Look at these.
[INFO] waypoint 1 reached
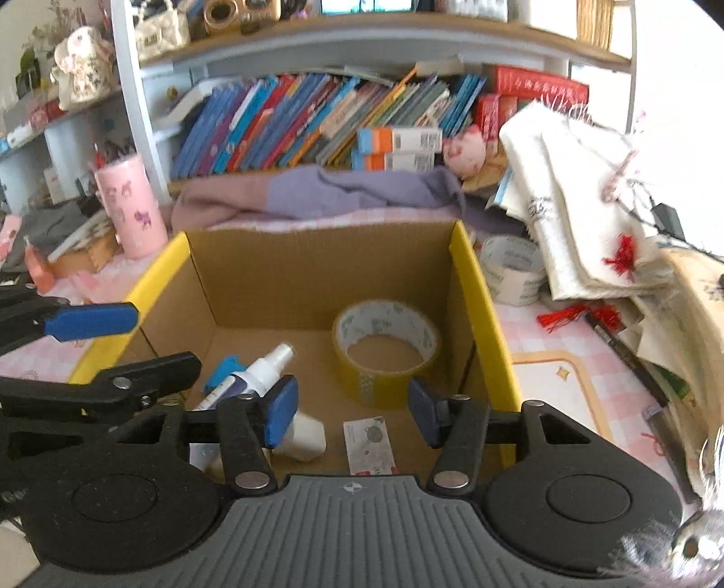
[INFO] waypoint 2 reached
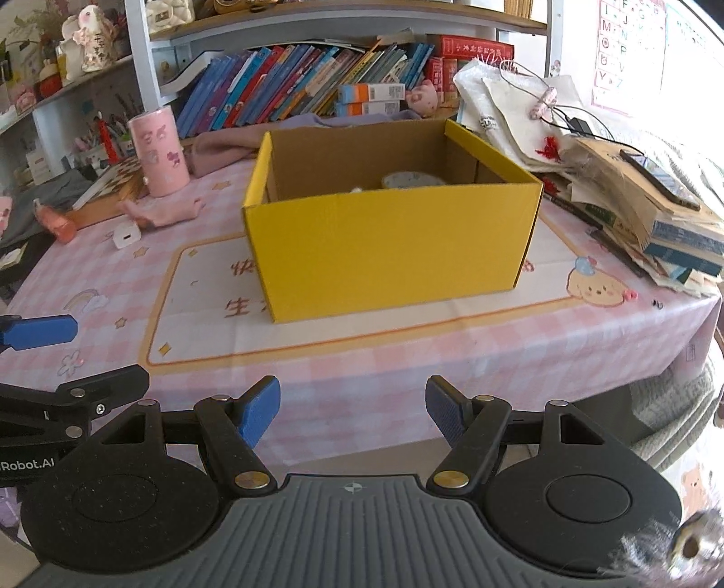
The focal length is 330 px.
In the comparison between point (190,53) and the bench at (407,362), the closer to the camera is the bench at (407,362).
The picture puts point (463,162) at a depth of 36.6 centimetres.
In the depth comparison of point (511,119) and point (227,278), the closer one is point (227,278).
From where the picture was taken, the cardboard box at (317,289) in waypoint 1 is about 29.3 centimetres away.
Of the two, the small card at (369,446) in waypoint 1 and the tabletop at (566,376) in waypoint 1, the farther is the tabletop.
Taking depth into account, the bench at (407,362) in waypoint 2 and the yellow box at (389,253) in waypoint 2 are 8.6 centimetres apart.
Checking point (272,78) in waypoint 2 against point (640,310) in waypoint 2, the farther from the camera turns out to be point (272,78) in waypoint 2.
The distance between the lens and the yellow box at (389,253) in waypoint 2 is 25.8 centimetres.
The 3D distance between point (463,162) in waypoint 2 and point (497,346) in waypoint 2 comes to 22.7 centimetres.
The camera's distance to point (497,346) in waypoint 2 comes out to 26.6 centimetres.
